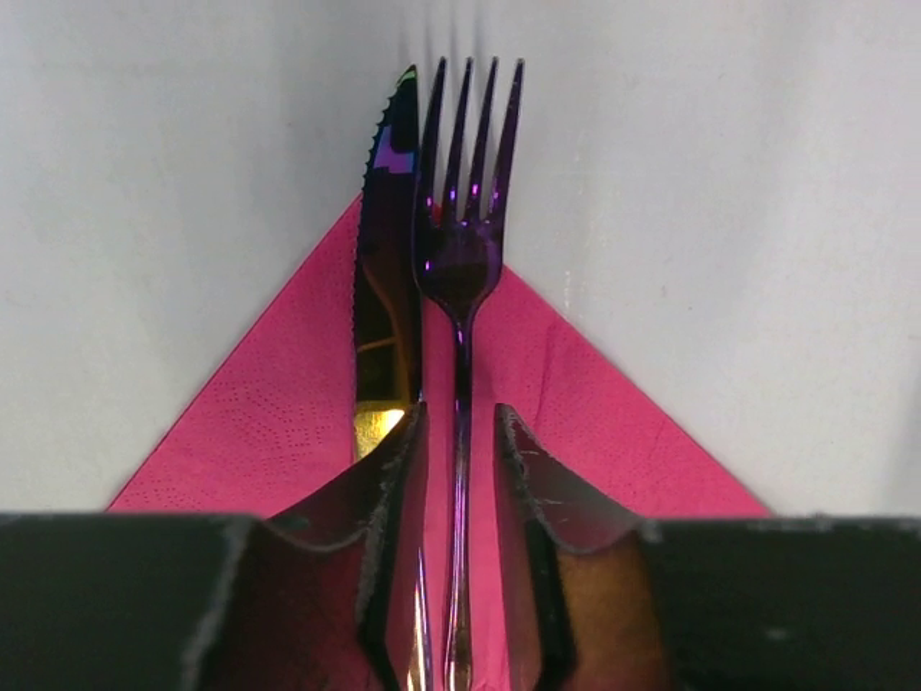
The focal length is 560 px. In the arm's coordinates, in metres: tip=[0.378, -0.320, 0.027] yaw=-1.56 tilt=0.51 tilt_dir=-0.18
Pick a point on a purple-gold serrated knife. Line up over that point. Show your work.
Purple-gold serrated knife: pixel (386, 274)
Going straight down, the gripper lands at: (455, 397)
Offset right in the picture ~ -0.017 m
Offset up in the picture ~ 0.036 m
Picture right, in the arm's axes = (cos(yaw), sin(yaw)) = (cos(-1.56), sin(-1.56)) = (0.011, -1.000)
Picture up, in the arm's axes = (-sin(yaw), cos(yaw)) = (1.000, 0.011)
Move = offset right * picture right + offset up * picture up = -0.017 * (0.011, -1.000) + 0.036 * (1.000, 0.011) = (0.036, 0.017) m
Target = tip + move = (0.378, -0.320) + (0.036, 0.017) = (0.414, -0.303) m
Distance to move = sqrt(0.036**2 + 0.017**2) = 0.040 m
Lined up to begin with (within 0.02 m)? 0.040 >= 0.02, so no
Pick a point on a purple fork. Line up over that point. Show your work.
Purple fork: pixel (461, 259)
Going straight down, the gripper lands at: (455, 397)
Offset right in the picture ~ 0.002 m
Offset up in the picture ~ 0.040 m
Picture right, in the arm's axes = (cos(yaw), sin(yaw)) = (cos(-1.56), sin(-1.56)) = (0.011, -1.000)
Picture up, in the arm's axes = (-sin(yaw), cos(yaw)) = (1.000, 0.011)
Move = offset right * picture right + offset up * picture up = 0.002 * (0.011, -1.000) + 0.040 * (1.000, 0.011) = (0.040, -0.002) m
Target = tip + move = (0.378, -0.320) + (0.040, -0.002) = (0.418, -0.322) m
Distance to move = sqrt(0.040**2 + (-0.002)**2) = 0.040 m
Lined up to begin with (within 0.02 m)? 0.040 >= 0.02, so no
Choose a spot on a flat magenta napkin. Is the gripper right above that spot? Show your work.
Flat magenta napkin: pixel (259, 432)
Going straight down, the gripper lands at: (455, 397)
Offset right in the picture ~ -0.056 m
Offset up in the picture ~ -0.009 m
Picture right, in the arm's axes = (cos(yaw), sin(yaw)) = (cos(-1.56), sin(-1.56)) = (0.011, -1.000)
Picture up, in the arm's axes = (-sin(yaw), cos(yaw)) = (1.000, 0.011)
Move = offset right * picture right + offset up * picture up = -0.056 * (0.011, -1.000) + (-0.009) * (1.000, 0.011) = (-0.010, 0.056) m
Target = tip + move = (0.378, -0.320) + (-0.010, 0.056) = (0.368, -0.264) m
Distance to move = sqrt((-0.010)**2 + 0.056**2) = 0.057 m
Lined up (within 0.02 m)? 0.057 >= 0.02, so no
